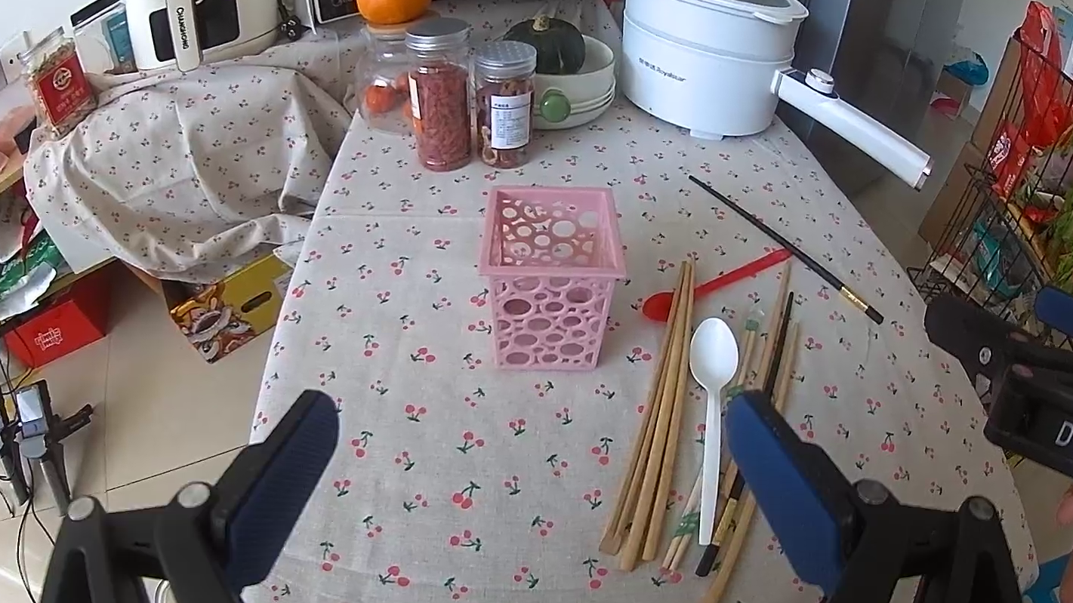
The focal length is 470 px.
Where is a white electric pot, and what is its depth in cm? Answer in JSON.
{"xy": [707, 46], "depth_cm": 43.0}
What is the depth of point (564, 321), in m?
0.27
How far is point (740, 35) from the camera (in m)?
0.41
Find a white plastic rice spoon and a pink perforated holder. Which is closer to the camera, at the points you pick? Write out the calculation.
White plastic rice spoon: at (711, 349), depth ≈ 30.6 cm
Pink perforated holder: at (540, 305), depth ≈ 25.7 cm
Compare the depths: 25.7 < 30.6
Closer: pink perforated holder
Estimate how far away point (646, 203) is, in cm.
43.4
